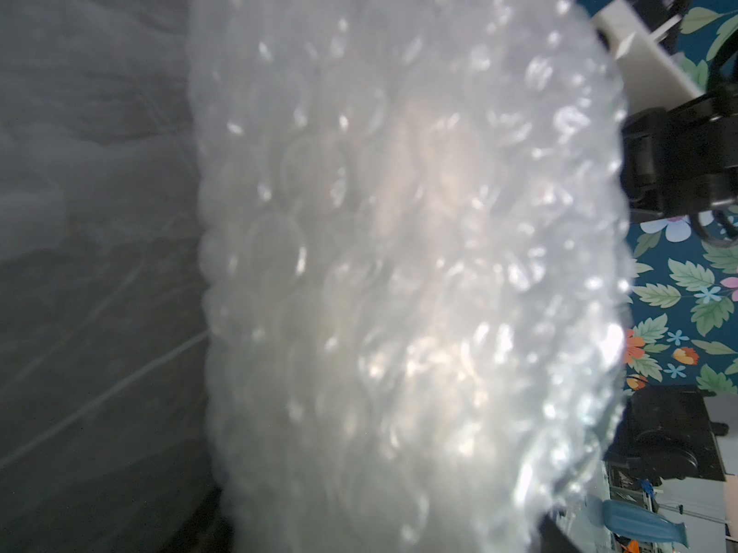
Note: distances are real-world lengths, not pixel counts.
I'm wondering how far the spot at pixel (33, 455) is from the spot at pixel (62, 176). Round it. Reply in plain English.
Approximately 0.05 m.
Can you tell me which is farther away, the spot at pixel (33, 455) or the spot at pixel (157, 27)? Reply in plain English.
The spot at pixel (157, 27) is further away.
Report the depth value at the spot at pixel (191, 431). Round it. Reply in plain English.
0.08 m, roughly.
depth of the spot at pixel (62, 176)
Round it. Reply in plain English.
Its depth is about 0.06 m.
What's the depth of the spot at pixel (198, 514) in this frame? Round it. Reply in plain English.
About 0.06 m from the camera.
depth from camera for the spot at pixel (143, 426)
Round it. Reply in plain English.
It's roughly 0.07 m from the lens.
